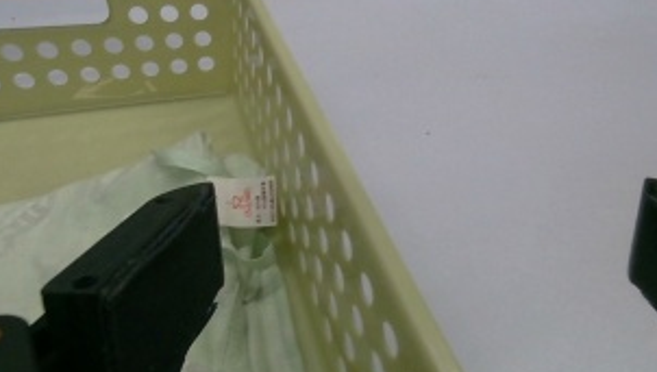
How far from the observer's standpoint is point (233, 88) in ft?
0.942

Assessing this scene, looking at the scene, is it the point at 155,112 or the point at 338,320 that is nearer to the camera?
the point at 338,320

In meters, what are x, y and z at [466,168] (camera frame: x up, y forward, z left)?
(0.010, 0.263, -0.079)

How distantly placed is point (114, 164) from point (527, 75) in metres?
0.281

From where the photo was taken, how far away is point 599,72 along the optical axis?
34.8cm

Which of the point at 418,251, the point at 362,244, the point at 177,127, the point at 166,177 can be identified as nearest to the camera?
the point at 362,244

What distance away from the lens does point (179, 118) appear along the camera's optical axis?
27.4 centimetres

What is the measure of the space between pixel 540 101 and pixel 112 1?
0.267 metres

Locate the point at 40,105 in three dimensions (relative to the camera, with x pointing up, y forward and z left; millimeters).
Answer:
(43, 265, 153)

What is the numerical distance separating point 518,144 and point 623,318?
0.119 meters

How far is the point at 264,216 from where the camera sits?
0.191 metres

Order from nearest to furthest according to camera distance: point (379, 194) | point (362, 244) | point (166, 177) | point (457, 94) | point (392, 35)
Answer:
1. point (362, 244)
2. point (166, 177)
3. point (379, 194)
4. point (457, 94)
5. point (392, 35)

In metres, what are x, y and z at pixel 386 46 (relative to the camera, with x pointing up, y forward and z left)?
(0.106, 0.354, -0.044)

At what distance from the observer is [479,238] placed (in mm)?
228

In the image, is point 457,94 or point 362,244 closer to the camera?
point 362,244

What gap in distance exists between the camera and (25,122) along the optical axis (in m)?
0.264

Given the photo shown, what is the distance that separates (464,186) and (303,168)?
0.121 m

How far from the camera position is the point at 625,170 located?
0.883 feet

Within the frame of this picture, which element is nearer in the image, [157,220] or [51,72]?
[157,220]

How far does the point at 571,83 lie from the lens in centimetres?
33.5

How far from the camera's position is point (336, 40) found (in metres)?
0.356

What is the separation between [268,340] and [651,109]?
0.310 meters

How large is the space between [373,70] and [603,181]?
0.165m
